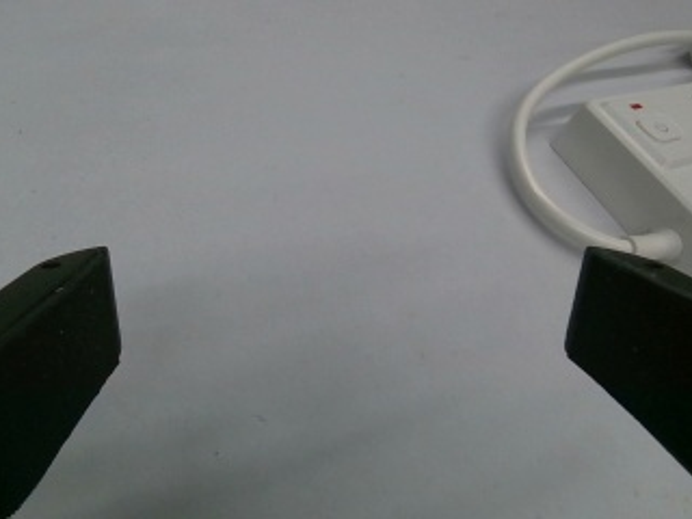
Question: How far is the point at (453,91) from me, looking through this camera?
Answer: 227 millimetres.

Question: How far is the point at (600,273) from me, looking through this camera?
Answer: 90 millimetres.

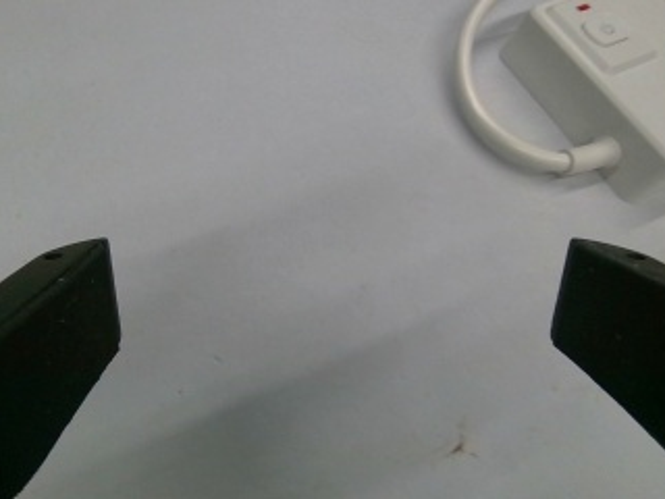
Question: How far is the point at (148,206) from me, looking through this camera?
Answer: 151 millimetres.

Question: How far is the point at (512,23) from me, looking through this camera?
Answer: 220 millimetres.

